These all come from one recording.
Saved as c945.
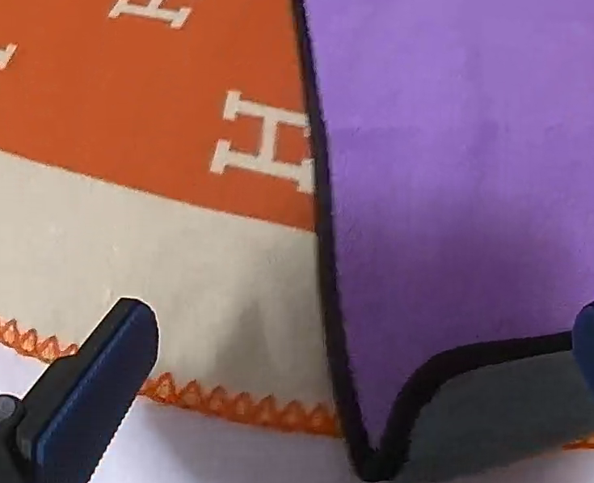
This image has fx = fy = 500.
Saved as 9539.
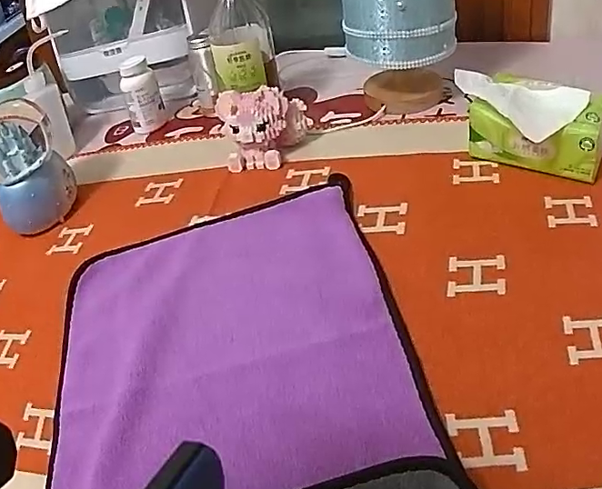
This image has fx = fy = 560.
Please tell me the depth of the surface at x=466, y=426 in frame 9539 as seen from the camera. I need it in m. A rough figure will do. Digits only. 0.33
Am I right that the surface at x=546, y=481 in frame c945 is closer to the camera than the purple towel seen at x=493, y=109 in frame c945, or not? yes
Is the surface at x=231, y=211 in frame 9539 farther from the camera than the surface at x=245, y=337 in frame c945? yes
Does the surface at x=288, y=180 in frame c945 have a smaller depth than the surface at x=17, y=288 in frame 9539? yes
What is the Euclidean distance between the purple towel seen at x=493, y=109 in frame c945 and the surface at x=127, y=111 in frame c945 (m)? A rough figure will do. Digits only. 0.18
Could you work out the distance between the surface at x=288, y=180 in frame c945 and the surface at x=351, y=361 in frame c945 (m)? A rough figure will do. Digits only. 0.08
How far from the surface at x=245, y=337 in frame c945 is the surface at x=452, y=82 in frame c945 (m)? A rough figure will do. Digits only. 0.16
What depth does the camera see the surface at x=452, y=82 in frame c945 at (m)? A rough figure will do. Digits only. 0.24
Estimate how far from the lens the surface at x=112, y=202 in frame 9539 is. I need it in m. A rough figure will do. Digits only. 0.63
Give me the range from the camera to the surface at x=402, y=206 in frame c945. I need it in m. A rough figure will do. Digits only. 0.21
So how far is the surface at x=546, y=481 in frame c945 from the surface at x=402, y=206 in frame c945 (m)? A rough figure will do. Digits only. 0.14
